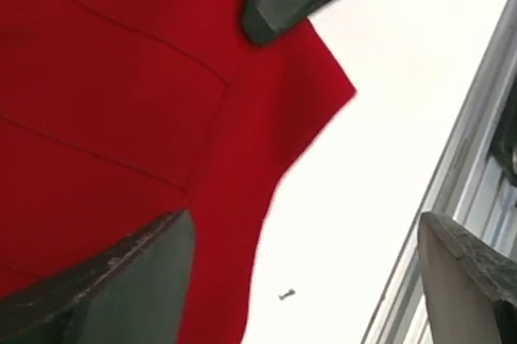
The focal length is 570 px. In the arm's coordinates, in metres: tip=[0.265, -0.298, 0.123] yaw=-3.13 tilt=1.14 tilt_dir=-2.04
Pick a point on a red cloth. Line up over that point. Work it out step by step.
Red cloth: pixel (67, 87)
Spot straight below the gripper: (114, 211)
Offset right in the image ≈ -0.030 m
Offset up in the image ≈ 0.043 m
Image right, in the arm's axes = (cos(yaw), sin(yaw)) = (cos(-3.13), sin(-3.13)) = (-1.000, -0.012)
Image up, in the arm's axes = (-sin(yaw), cos(yaw)) = (0.012, -1.000)
Move = offset right · image right + offset up · image up = -0.030 · (-1.000, -0.012) + 0.043 · (0.012, -1.000) = (0.031, -0.043) m
Goal = tip + move = (0.265, -0.298) + (0.031, -0.043) = (0.296, -0.341) m
Length of the move = √(0.031² + (-0.043)²) = 0.053 m
Already lined up (within 0.02 m)? 0.053 ≥ 0.02, so no
